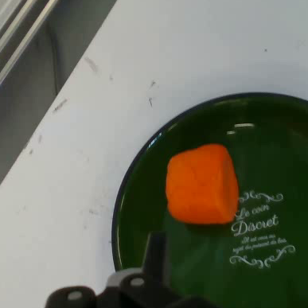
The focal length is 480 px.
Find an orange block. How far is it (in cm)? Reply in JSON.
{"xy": [203, 183], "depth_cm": 36.7}
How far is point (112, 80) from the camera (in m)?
0.495
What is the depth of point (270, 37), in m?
0.469
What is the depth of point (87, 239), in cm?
43.4
